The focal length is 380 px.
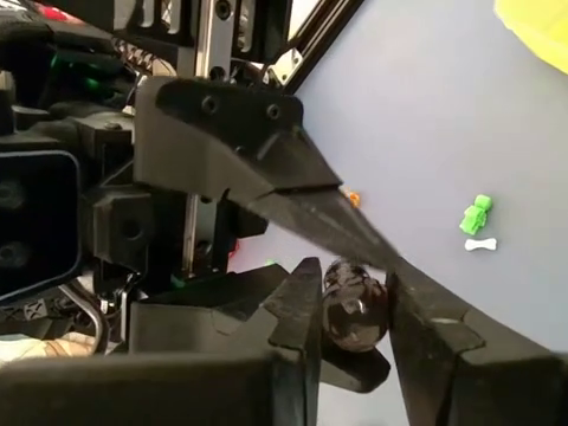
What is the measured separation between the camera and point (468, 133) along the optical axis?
0.348 metres

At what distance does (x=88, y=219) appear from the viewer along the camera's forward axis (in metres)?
0.135

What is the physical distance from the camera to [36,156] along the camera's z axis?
0.120 meters

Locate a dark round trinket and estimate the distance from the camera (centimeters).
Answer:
[352, 304], 9.5 centimeters

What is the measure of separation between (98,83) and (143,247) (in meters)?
0.141

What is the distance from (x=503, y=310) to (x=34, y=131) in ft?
1.024

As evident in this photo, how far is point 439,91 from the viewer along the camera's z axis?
0.385m

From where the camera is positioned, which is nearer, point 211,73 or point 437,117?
point 211,73

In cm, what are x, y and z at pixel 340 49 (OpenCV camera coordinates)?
(8.1, -23.3, 54.1)

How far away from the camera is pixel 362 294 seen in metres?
0.097

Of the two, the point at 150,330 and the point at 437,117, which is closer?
the point at 150,330

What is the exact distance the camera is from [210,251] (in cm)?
15.1

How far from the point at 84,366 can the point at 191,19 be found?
0.402 ft

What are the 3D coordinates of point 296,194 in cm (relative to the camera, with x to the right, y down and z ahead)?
(0.4, -0.5, 10.7)

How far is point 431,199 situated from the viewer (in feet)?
1.190

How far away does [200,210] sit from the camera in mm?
143

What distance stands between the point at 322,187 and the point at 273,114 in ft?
0.116
